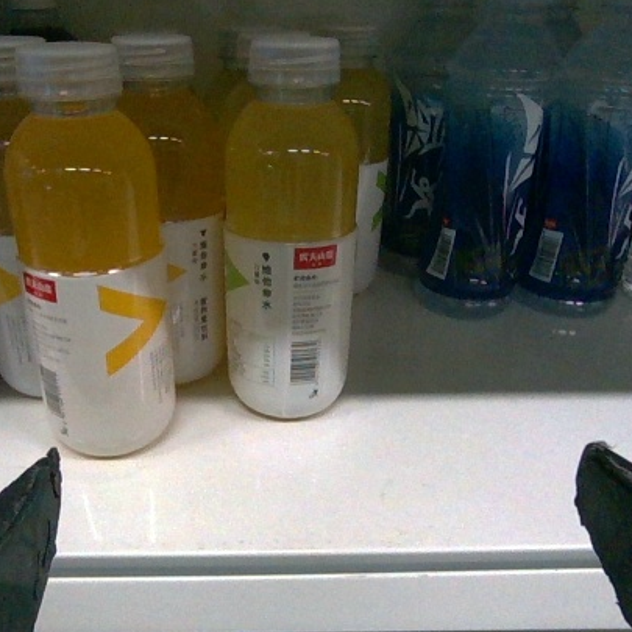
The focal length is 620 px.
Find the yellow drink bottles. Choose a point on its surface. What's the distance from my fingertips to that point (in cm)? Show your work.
Where the fingertips would meet: at (311, 470), depth ~ 10.1 cm
Yellow drink bottles: at (85, 255), depth ~ 25.6 cm
Ahead = object depth - fingertip depth = 25.6 - 10.1 = 15.5 cm
Right of the fingertips ~ -8.0 cm
Down from the fingertips ~ -5.4 cm
Total distance = sqrt(ahead**2 + right**2 + down**2) = sqrt(15.5**2 + (-8.0)**2 + (-5.4)**2) = 18.3 cm
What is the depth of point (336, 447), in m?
0.318
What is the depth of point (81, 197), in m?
0.249
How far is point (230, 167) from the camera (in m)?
0.283
